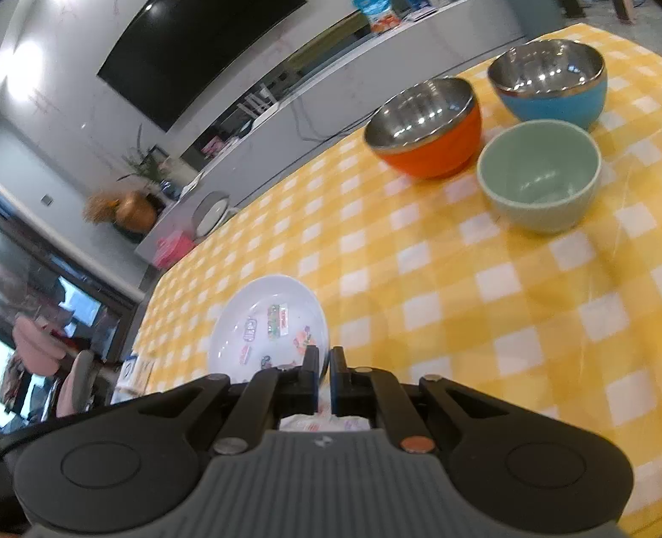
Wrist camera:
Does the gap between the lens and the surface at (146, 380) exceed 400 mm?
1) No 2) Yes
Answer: 2
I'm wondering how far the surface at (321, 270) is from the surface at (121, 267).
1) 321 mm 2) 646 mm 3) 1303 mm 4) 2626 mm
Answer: 4
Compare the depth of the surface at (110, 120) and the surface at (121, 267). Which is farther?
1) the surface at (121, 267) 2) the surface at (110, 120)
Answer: 1
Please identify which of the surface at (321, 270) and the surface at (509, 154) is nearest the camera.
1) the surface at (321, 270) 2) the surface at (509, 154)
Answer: 2
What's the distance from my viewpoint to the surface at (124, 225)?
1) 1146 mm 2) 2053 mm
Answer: 2
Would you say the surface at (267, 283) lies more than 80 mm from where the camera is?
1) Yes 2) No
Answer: 1
